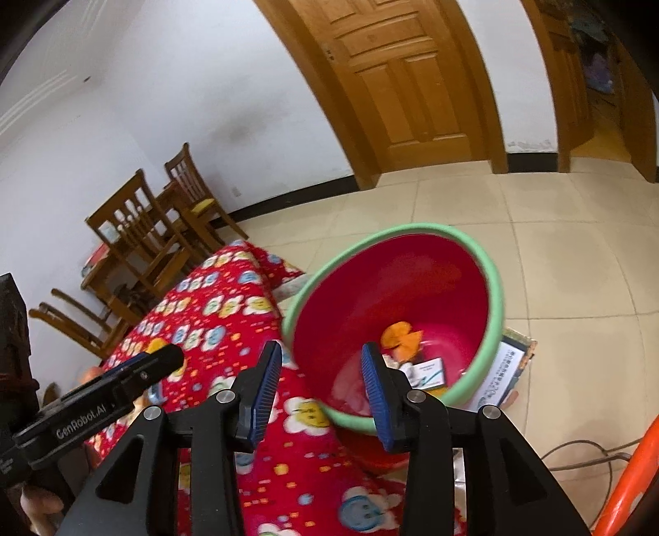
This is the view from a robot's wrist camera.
From the viewpoint of this shot, is the green-rimmed red plastic basin near <495, 289> under 8 centimetres away? No.
Let me know the depth of the surface at <384, 382>. Give it in centimeters. Reply in plain English. It's about 8.6 centimetres away.
What is the depth value of the orange crumpled wrapper near <400, 335>, in centimeters? Reply in plain English. Roughly 42.3 centimetres from the viewpoint.
depth from camera for the surface at <400, 400>
Give it in centimeters. Reply in plain English. The depth is 7.7 centimetres.
Which is nearer in depth, the surface at <187, 147> or the surface at <300, 457>? Reply in plain English. The surface at <300, 457> is closest.
How far is the surface at <421, 239> from where the picture was taken, in centimeters? Reply in plain English. The camera is 29.5 centimetres from the surface at <421, 239>.
Which one is deeper in the image, the surface at <515, 146> or the surface at <455, 431>? Reply in plain English. The surface at <515, 146> lies farther out.
